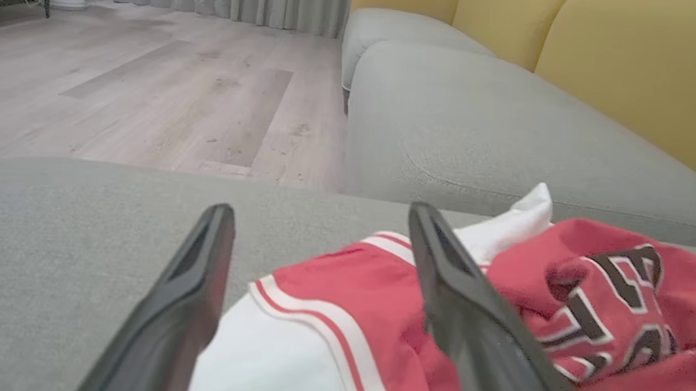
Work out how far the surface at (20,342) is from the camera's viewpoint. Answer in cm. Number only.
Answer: 20.5
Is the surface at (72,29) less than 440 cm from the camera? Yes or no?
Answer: Yes
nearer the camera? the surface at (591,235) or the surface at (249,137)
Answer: surface at (591,235)
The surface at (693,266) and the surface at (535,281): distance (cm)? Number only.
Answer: 11.5
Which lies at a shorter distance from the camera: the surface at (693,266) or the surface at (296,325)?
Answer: surface at (296,325)
